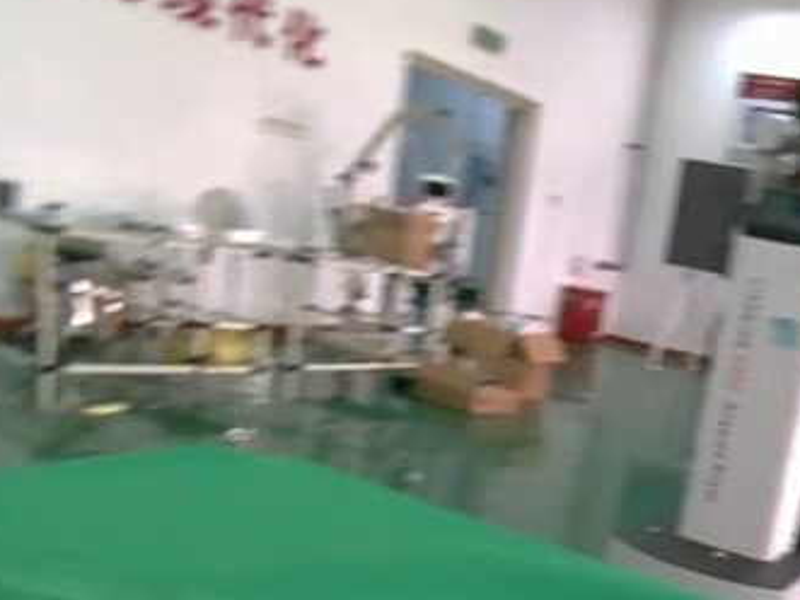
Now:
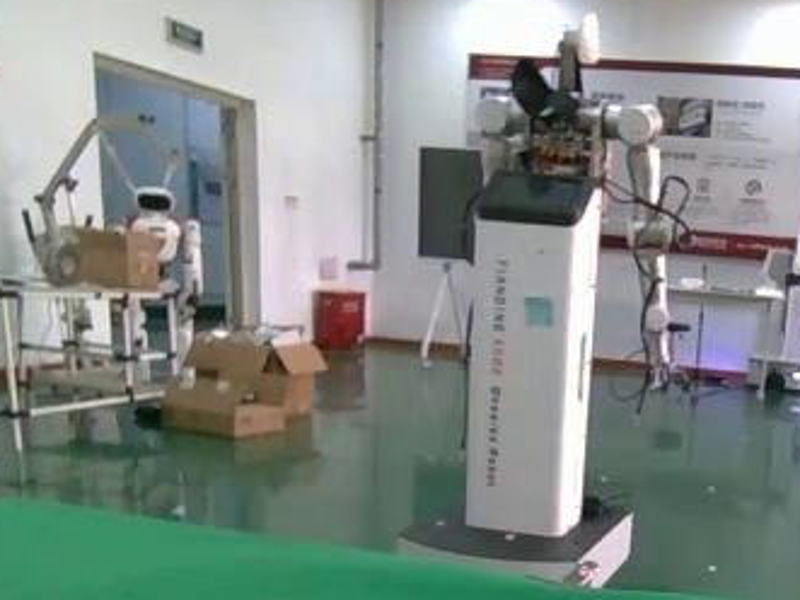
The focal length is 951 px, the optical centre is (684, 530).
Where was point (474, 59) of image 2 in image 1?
[747, 78]
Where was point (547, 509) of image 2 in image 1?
[762, 532]
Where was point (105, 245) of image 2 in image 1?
[388, 224]
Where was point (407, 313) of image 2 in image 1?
[644, 316]
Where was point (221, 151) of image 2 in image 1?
[501, 147]
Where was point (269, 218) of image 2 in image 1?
[534, 214]
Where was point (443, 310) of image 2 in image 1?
[679, 318]
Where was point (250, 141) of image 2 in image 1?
[529, 140]
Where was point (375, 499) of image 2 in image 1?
[590, 493]
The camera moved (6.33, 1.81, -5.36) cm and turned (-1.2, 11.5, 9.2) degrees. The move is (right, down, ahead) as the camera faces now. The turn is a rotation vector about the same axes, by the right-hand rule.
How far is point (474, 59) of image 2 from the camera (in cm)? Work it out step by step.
In image 1: (747, 78)
Lens distortion: small
With the camera's turn undone = (747, 78) rotated by (1.2, -11.5, -9.2) degrees = (479, 58)
Disparity in x = 479 - 474 = 5 px, too small to triangulate
Estimated depth ≈ 648.8 cm
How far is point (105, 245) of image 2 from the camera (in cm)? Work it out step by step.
In image 1: (388, 224)
Lens distortion: too large to triangulate
Estimated depth ≈ 467.0 cm
